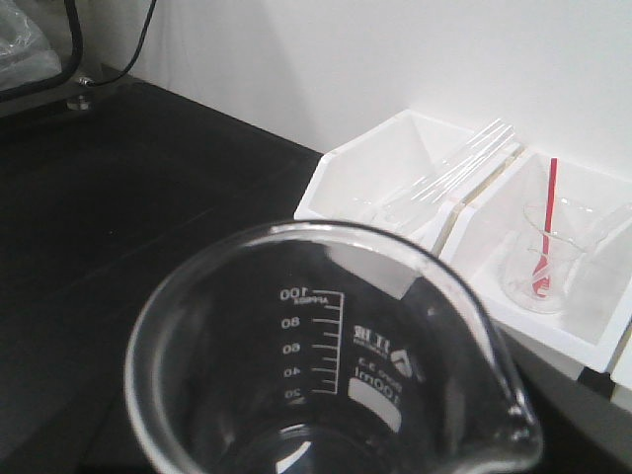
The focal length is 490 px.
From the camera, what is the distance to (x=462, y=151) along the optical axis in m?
0.623

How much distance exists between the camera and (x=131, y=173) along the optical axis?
2.335ft

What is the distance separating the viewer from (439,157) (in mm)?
644

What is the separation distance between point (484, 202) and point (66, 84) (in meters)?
0.712

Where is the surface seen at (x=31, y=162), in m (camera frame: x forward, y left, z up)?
(0.725, 0.416, 0.087)

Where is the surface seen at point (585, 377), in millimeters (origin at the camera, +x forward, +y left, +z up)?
(438, -239, -138)

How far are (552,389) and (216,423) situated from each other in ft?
0.216

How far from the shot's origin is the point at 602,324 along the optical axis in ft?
1.338

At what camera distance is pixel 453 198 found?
0.480 metres

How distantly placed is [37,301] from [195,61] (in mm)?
538

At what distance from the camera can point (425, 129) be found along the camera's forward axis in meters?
0.645

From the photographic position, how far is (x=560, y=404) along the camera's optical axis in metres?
0.079

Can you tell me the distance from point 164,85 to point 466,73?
2.031ft

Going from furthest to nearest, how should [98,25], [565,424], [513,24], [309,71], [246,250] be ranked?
[98,25] > [309,71] > [513,24] > [246,250] > [565,424]

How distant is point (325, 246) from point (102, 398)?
52mm

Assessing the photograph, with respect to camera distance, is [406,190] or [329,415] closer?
[329,415]

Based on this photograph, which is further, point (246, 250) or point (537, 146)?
point (537, 146)

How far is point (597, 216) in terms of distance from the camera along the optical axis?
1.798 ft

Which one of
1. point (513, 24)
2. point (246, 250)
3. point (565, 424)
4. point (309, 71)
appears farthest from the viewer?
point (309, 71)

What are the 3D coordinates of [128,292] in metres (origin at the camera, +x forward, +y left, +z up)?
(0.513, 0.194, -0.074)

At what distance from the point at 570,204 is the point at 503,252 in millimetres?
92

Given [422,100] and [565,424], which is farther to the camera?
[422,100]

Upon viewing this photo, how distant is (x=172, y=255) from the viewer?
567 mm
